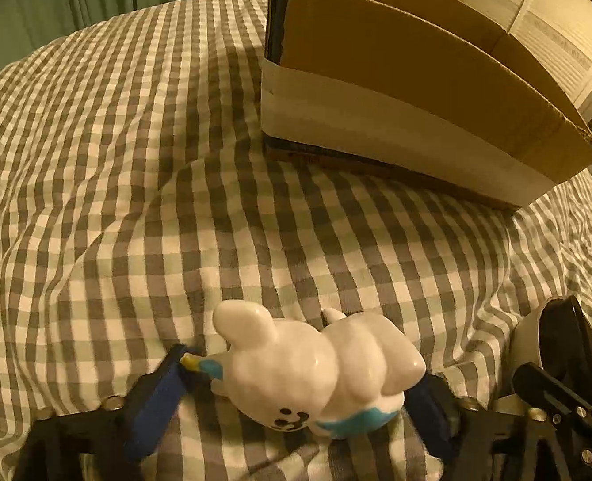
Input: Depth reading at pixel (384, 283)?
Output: 126mm
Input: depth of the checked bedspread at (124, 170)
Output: 151mm
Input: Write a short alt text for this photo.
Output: A white animal figurine lies between gripper fingers on a checked cloth, with an open cardboard box behind it.
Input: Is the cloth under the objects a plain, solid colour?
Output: No, the cloth has a checked pattern.
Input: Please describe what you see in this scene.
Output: A glossy white animal figurine with blue and yellow details lies on a wrinkled checked cloth, with gripper fingers on either side of it. Behind it is an open cardboard box, and part of a dark and pale object shows at the right edge.
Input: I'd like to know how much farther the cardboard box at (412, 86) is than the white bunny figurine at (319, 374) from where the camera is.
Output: 32mm
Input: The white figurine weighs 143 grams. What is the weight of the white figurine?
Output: The white figurine weighs 143 grams.
